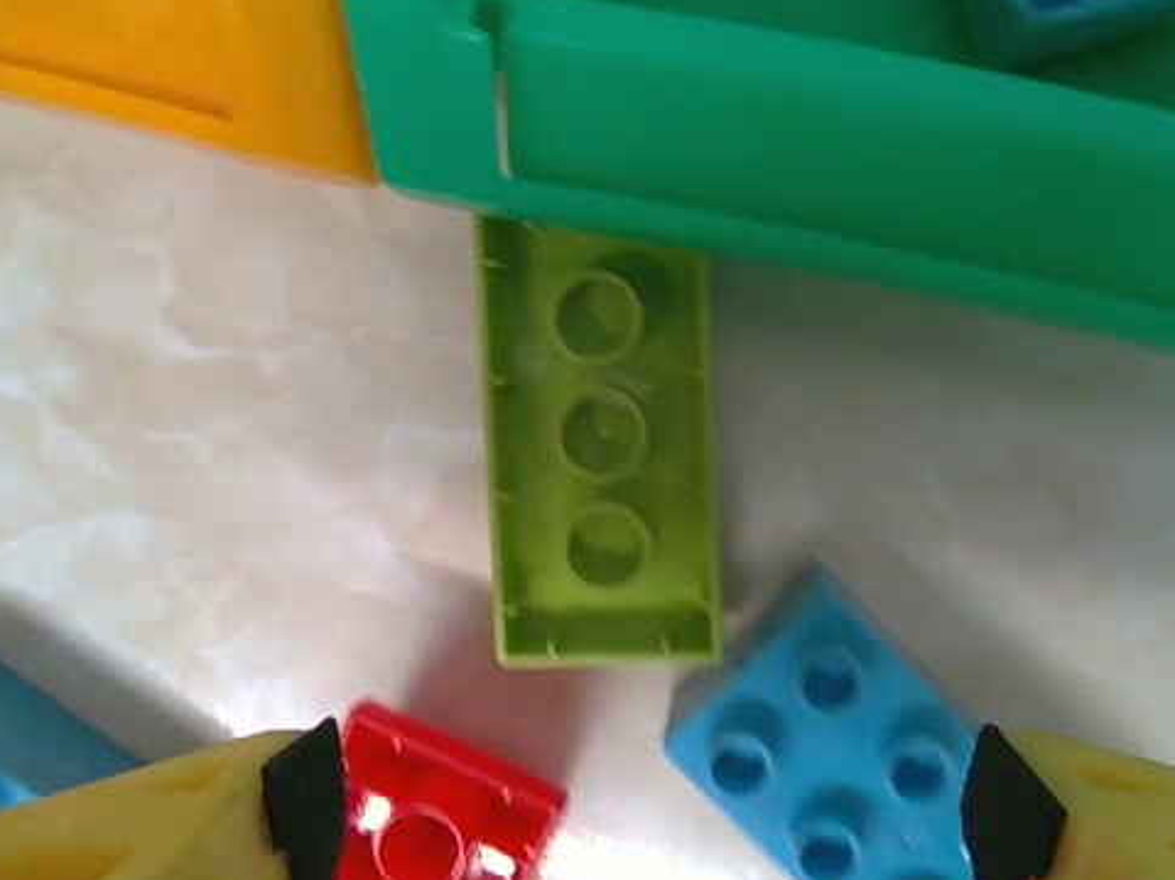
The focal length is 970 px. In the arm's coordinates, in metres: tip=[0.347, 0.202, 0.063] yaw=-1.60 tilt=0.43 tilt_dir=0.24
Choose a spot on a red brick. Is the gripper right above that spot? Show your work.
Red brick: at (428, 849)
Spot straight below the gripper: (686, 653)
Gap right in the picture ≈ -0.035 m
Gap up in the picture ≈ -0.026 m
Picture right, in the arm's axes = (cos(yaw), sin(yaw)) = (cos(-1.60), sin(-1.60)) = (-0.029, -1.000)
Picture up, in the arm's axes = (-sin(yaw), cos(yaw)) = (1.000, -0.029)
Move = gap right × picture right + gap up × picture up = -0.035 × (-0.029, -1.000) + (-0.026) × (1.000, -0.029) = (-0.025, 0.036) m
Target = tip + move = (0.347, 0.202) + (-0.025, 0.036) = (0.322, 0.238) m
Length of the move = √((-0.025)² + 0.036²) = 0.044 m
Lined up (within 0.02 m)? 0.044 ≥ 0.02, so no
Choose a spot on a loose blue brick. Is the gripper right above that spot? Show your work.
Loose blue brick: at (842, 758)
Spot straight below the gripper: (686, 653)
Gap right in the picture ≈ 0.021 m
Gap up in the picture ≈ -0.012 m
Picture right, in the arm's axes = (cos(yaw), sin(yaw)) = (cos(-1.60), sin(-1.60)) = (-0.029, -1.000)
Picture up, in the arm's axes = (-sin(yaw), cos(yaw)) = (1.000, -0.029)
Move = gap right × picture right + gap up × picture up = 0.021 × (-0.029, -1.000) + (-0.012) × (1.000, -0.029) = (-0.013, -0.021) m
Target = tip + move = (0.347, 0.202) + (-0.013, -0.021) = (0.334, 0.181) m
Length of the move = √((-0.013)² + (-0.021)²) = 0.025 m
Lined up (within 0.02 m)? 0.025 ≥ 0.02, so no
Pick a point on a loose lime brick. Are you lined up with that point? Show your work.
Loose lime brick: at (599, 442)
Spot straight below the gripper: (686, 653)
Gap right in the picture ≈ -0.013 m
Gap up in the picture ≈ 0.030 m
Picture right, in the arm's axes = (cos(yaw), sin(yaw)) = (cos(-1.60), sin(-1.60)) = (-0.029, -1.000)
Picture up, in the arm's axes = (-sin(yaw), cos(yaw)) = (1.000, -0.029)
Move = gap right × picture right + gap up × picture up = -0.013 × (-0.029, -1.000) + 0.030 × (1.000, -0.029) = (0.030, 0.012) m
Target = tip + move = (0.347, 0.202) + (0.030, 0.012) = (0.377, 0.214) m
Length of the move = √(0.030² + 0.012²) = 0.032 m
Lined up (within 0.02 m)? 0.032 ≥ 0.02, so no
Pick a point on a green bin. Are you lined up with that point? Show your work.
Green bin: at (842, 111)
Spot straight below the gripper: (686, 653)
Gap right in the picture ≈ 0.019 m
Gap up in the picture ≈ 0.066 m
Picture right, in the arm's axes = (cos(yaw), sin(yaw)) = (cos(-1.60), sin(-1.60)) = (-0.029, -1.000)
Picture up, in the arm's axes = (-sin(yaw), cos(yaw)) = (1.000, -0.029)
Move = gap right × picture right + gap up × picture up = 0.019 × (-0.029, -1.000) + 0.066 × (1.000, -0.029) = (0.065, -0.021) m
Target = tip + move = (0.347, 0.202) + (0.065, -0.021) = (0.412, 0.181) m
Length of the move = √(0.065² + (-0.021)²) = 0.068 m
Lined up (within 0.02 m)? 0.068 ≥ 0.02, so no
